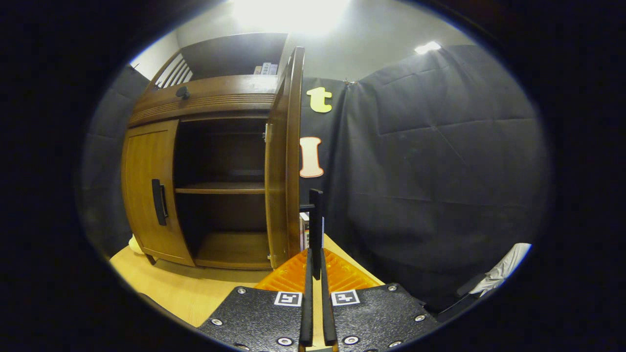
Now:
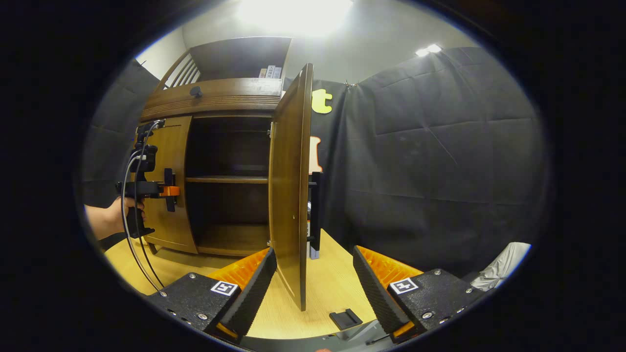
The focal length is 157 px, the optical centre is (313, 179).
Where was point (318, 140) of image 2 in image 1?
[318, 140]
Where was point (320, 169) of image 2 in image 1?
[321, 171]
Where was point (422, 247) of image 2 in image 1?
[429, 251]
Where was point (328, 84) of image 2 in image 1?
[327, 82]
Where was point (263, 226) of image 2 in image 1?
[263, 235]
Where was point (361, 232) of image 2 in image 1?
[365, 237]
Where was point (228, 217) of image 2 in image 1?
[225, 225]
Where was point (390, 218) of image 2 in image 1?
[395, 222]
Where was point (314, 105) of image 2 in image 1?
[313, 104]
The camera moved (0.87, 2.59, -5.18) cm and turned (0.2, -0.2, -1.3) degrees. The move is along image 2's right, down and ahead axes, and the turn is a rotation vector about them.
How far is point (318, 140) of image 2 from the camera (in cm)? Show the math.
In image 1: (318, 140)
Lens distortion: too large to triangulate
Depth ~ 118.8 cm
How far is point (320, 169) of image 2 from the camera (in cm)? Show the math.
In image 1: (321, 171)
Lens distortion: small
Without the rotation = (321, 171) rotated by (-0.2, 0.2, 1.3) degrees = (322, 172)
Disparity in y = 172 - 169 = 3 px, too small to triangulate
Depth ~ 120.8 cm
